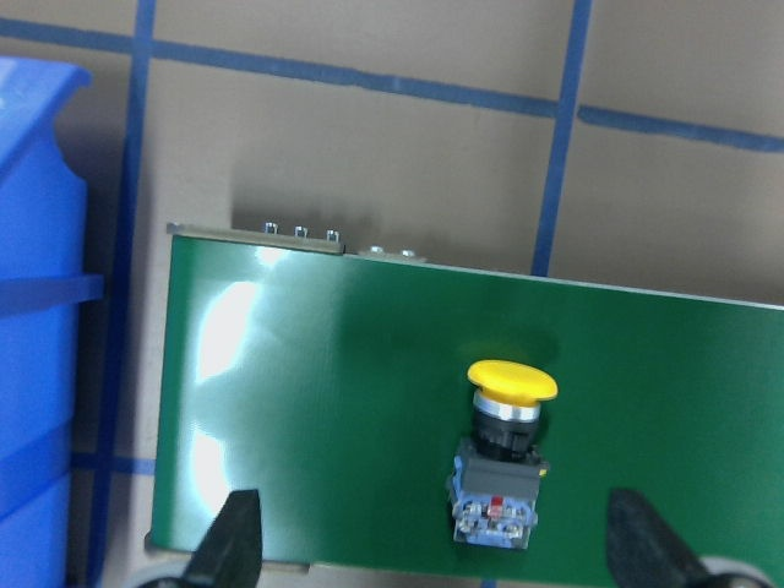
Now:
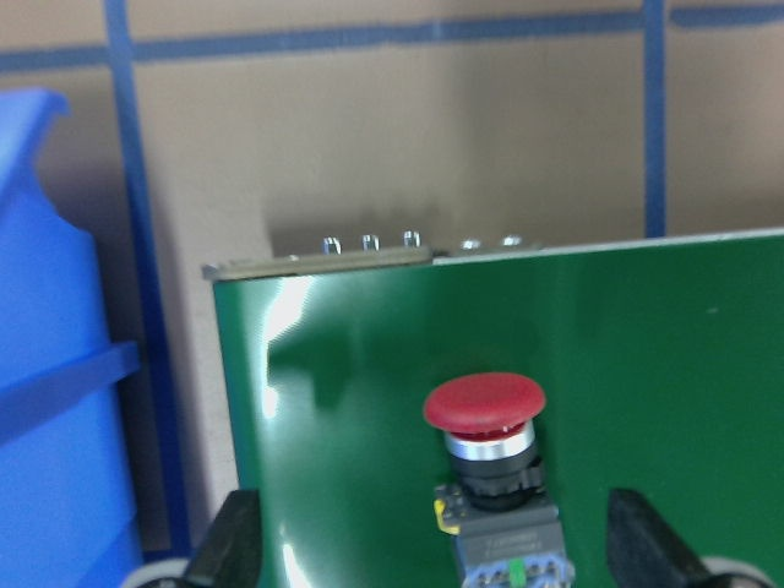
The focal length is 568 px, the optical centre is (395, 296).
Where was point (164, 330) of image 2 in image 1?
[129, 273]
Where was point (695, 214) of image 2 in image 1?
[572, 269]
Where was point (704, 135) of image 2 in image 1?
[590, 208]
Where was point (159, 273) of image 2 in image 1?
[135, 226]
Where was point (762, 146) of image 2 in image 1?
[634, 226]
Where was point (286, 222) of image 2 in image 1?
[247, 206]
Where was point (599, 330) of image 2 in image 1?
[458, 334]
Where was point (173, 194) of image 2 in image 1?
[160, 165]
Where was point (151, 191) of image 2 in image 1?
[143, 159]
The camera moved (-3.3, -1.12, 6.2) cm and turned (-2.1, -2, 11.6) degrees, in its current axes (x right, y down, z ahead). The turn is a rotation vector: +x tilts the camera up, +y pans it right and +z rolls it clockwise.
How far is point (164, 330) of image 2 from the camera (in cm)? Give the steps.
Same point in image 1: (129, 273)
Lens distortion: small
Without the rotation = (129, 273) rotated by (2.1, 2, -11.6) degrees = (151, 304)
Parallax in y = 304 - 330 = -26 px
Pixels from centre = 304 - 296 = 8 px
Depth = (focal length * move down - pixels from centre * move ahead) / parallax = (568 * (-1.12) - 8 * 6.2) / (-26) = (-636.16 - 49.6) / (-26) = -685.76 / (-26) = 26.4 cm
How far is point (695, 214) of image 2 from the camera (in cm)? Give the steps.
Same point in image 1: (572, 269)
Lens distortion: small
Without the rotation = (572, 269) rotated by (2.1, 2, -11.6) degrees = (583, 210)
Parallax in x = 583 - 695 = -112 px
Pixels from centre = 583 - 395 = 188 px
Depth = (focal length * move right - pixels from centre * move ahead) / parallax = (568 * (-3.3) - 188 * 6.2) / (-112) = (-1874.4 - 1165.6) / (-112) = -3040 / (-112) = 27.1 cm
